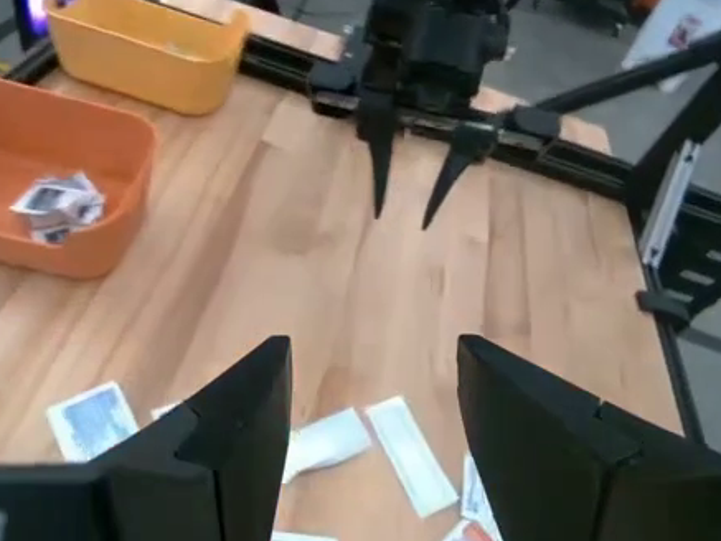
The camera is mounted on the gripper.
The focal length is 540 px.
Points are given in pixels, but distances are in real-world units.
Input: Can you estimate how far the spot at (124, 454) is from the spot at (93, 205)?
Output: 45.8 cm
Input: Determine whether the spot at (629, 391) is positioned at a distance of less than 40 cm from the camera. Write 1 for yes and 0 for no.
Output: 0
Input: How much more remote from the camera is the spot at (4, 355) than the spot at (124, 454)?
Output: 30.9 cm
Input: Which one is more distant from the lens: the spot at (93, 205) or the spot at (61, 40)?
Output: the spot at (61, 40)
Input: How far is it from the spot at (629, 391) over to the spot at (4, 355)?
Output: 53.6 cm
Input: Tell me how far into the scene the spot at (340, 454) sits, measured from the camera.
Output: 39.3 cm
